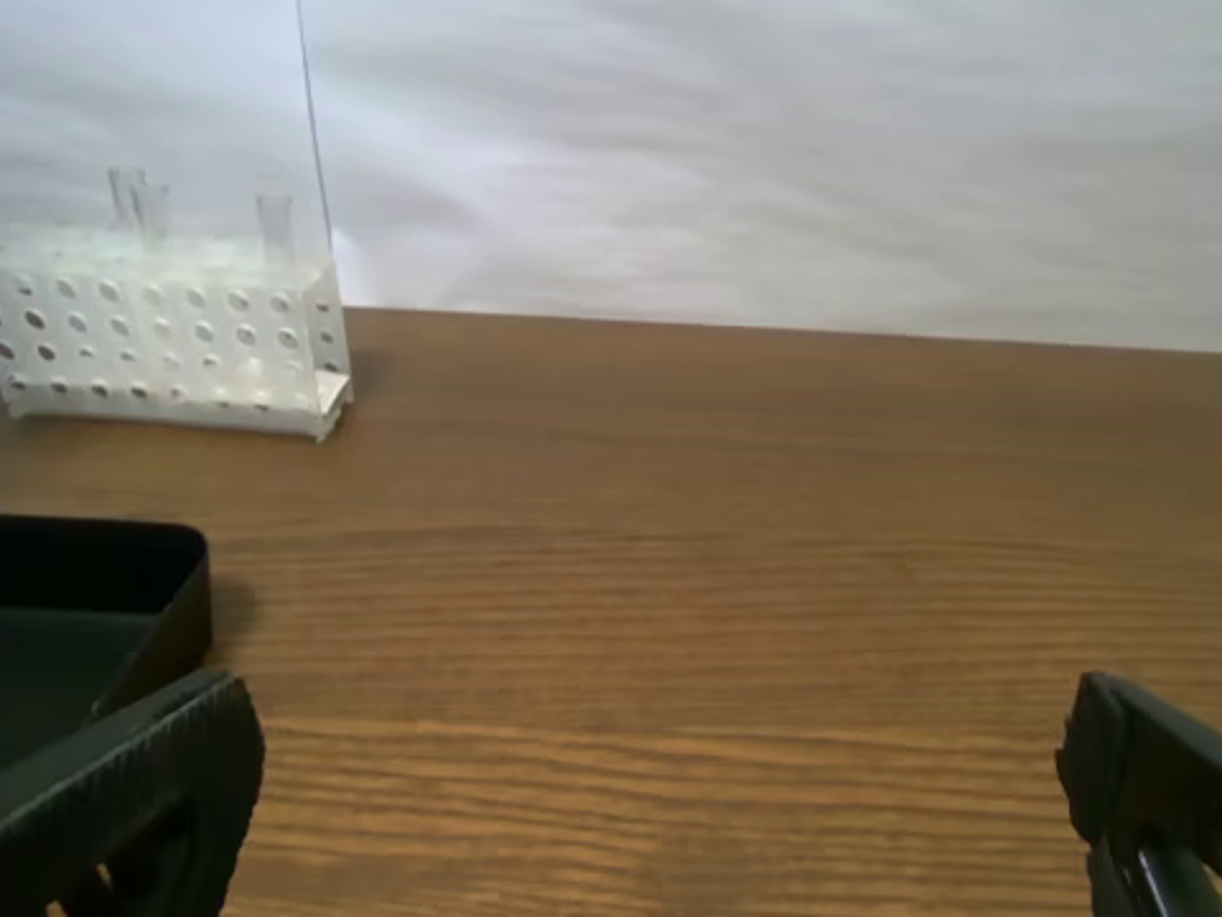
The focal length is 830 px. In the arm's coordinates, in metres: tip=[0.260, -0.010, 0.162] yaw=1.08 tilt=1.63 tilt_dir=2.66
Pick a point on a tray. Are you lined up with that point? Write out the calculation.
Tray: at (26, 615)
Going straight down, the gripper lands: below the image
Offset right in the image ≈ -0.257 m
Offset up in the image ≈ 0.167 m
Image right, in the arm's axes = (cos(yaw), sin(yaw)) = (cos(1.08), sin(1.08)) = (0.471, 0.882)
Image up, in the arm's axes = (-sin(yaw), cos(yaw)) = (-0.882, 0.471)
Move = offset right × image right + offset up × image up = -0.257 × (0.471, 0.882) + 0.167 × (-0.882, 0.471) = (-0.268, -0.148) m
Target = tip + move = (0.260, -0.010) + (-0.268, -0.148) = (-0.008, -0.158) m
Length of the move = √((-0.268)² + (-0.148)²) = 0.306 m
Lined up (within 0.02 m)? 0.306 ≥ 0.02, so no
